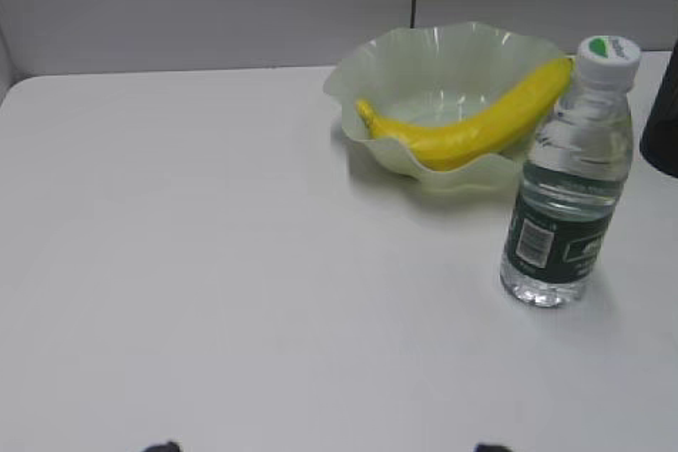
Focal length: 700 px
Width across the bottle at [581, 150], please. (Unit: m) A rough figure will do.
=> 0.06
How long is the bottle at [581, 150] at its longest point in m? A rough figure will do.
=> 0.17
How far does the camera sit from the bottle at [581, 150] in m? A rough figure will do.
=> 0.39
